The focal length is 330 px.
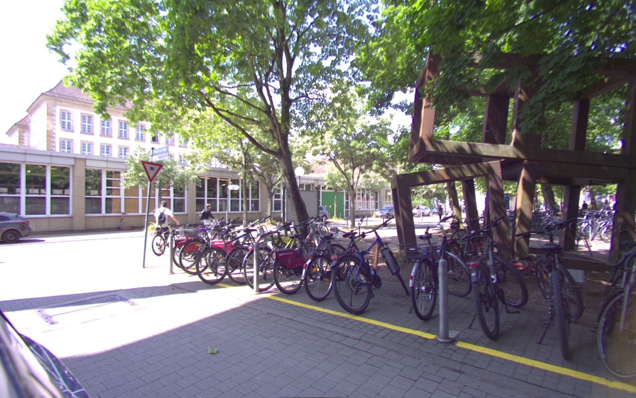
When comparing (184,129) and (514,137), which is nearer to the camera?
(514,137)

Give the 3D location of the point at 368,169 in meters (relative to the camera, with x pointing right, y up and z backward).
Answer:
(4.15, 2.05, -24.95)

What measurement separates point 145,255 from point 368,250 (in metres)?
8.01

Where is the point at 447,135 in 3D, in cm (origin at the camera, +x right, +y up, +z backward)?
(684, 311, -1687)

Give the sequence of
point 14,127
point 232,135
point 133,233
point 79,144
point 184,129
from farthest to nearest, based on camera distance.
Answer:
point 14,127 → point 79,144 → point 133,233 → point 232,135 → point 184,129

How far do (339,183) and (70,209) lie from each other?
23.5 m

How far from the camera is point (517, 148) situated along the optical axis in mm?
7010

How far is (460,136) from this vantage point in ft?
41.0

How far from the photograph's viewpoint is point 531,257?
6.95 m

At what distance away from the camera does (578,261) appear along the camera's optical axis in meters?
8.00

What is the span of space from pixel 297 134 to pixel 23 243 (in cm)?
1497

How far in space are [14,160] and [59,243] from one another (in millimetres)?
5907

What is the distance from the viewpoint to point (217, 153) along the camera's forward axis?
15.1 metres

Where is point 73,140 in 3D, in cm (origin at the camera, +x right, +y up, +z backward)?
(-3887, 902, -5353)

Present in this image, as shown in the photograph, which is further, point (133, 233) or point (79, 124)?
point (79, 124)

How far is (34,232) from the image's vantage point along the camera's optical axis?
19466 millimetres

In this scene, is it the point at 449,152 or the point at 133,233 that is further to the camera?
the point at 133,233

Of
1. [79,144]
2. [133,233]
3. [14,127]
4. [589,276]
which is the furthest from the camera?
[14,127]

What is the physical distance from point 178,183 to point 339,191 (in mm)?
18464

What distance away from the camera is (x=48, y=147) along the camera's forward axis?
51043 millimetres

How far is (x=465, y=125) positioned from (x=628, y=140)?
825cm

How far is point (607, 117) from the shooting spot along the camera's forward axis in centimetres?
2462

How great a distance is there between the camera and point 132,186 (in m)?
19.8
